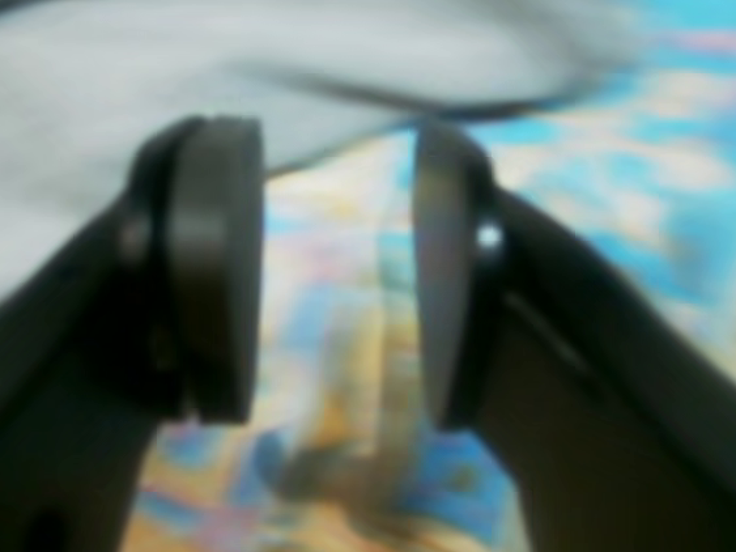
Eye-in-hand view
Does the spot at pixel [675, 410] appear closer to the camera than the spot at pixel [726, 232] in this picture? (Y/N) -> Y
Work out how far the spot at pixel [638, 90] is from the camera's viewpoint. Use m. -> 0.175 m
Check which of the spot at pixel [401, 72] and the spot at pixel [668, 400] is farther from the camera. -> the spot at pixel [401, 72]
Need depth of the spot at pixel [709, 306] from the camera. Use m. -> 0.176 m
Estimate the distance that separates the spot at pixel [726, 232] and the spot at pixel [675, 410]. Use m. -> 0.126 m
